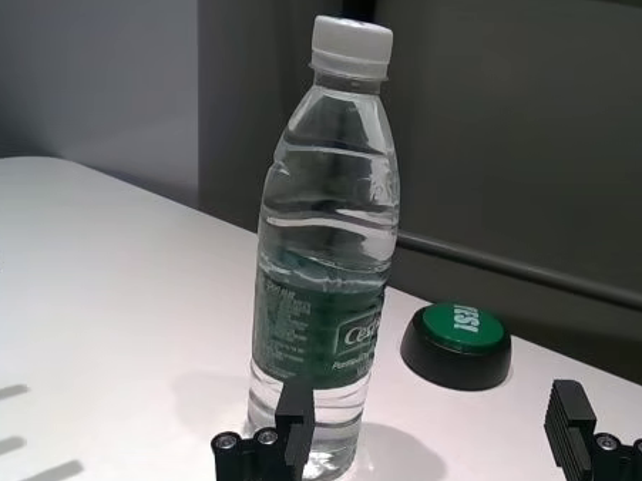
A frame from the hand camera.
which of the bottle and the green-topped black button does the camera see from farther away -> green-topped black button
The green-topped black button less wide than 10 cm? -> Yes.
